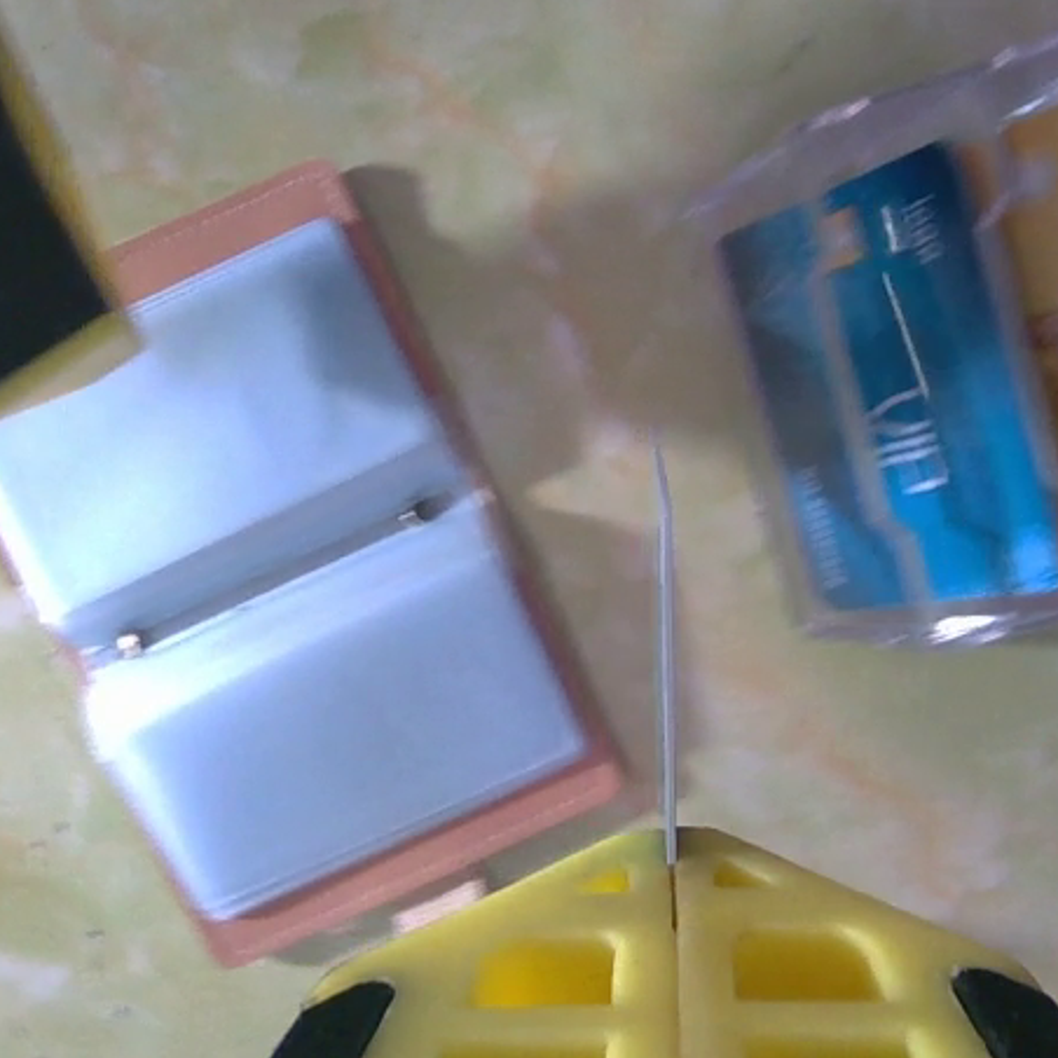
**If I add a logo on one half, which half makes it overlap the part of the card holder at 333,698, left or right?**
Left

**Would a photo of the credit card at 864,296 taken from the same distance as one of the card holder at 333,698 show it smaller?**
Yes

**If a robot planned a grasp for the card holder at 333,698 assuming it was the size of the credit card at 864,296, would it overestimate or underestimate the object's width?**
Underestimate

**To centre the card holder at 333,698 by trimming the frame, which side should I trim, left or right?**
Right

